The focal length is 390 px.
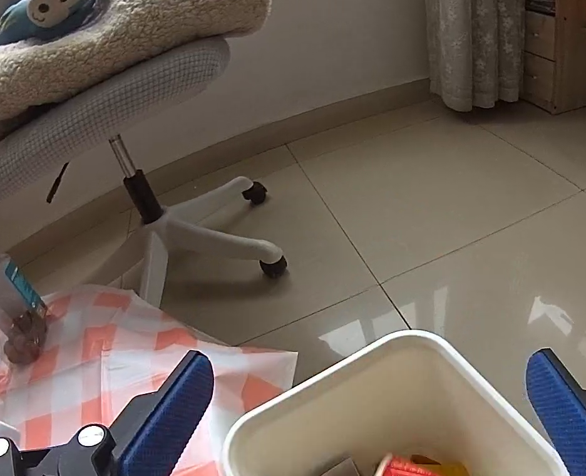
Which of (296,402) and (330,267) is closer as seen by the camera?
(296,402)

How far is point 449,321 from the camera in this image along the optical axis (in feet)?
2.062

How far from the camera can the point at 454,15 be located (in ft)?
3.083

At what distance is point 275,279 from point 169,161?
2.252 feet

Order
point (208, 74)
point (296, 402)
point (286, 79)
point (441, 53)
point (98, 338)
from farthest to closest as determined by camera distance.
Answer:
point (286, 79), point (441, 53), point (208, 74), point (98, 338), point (296, 402)

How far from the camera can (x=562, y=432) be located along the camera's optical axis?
7.2cm

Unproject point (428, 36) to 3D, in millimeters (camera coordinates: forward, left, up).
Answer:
(1116, -424, 688)

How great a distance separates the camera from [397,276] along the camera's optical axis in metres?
0.744

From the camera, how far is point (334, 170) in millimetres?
1111

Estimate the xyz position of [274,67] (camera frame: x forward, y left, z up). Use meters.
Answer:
(1.190, 0.079, 0.555)

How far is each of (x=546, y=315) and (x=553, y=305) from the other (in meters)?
0.030

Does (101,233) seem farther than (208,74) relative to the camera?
Yes

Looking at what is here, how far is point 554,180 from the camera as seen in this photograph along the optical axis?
0.829 m

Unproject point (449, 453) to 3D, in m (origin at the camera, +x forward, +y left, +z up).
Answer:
(0.382, -0.176, -0.260)

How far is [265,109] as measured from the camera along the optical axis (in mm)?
1262

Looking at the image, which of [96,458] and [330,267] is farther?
[330,267]

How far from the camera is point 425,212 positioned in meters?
0.868

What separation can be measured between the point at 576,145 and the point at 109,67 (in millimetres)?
1205

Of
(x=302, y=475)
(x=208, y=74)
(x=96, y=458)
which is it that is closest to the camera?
(x=96, y=458)

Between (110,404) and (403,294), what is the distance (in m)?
0.545

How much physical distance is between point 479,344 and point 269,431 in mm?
423

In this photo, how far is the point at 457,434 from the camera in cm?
35.0

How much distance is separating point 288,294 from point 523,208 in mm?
573
